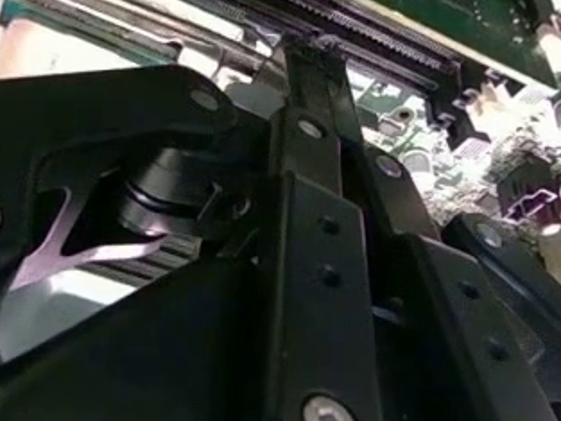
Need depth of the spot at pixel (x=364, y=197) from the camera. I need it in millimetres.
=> roughly 117 millimetres
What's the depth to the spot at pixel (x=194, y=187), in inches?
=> roughly 4 inches
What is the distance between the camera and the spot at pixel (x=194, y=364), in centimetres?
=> roughly 7 centimetres
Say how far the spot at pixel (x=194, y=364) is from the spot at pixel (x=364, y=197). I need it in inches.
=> roughly 2 inches
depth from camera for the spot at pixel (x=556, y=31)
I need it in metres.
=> roughly 0.14 metres
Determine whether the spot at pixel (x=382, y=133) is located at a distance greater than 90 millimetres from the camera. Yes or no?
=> yes
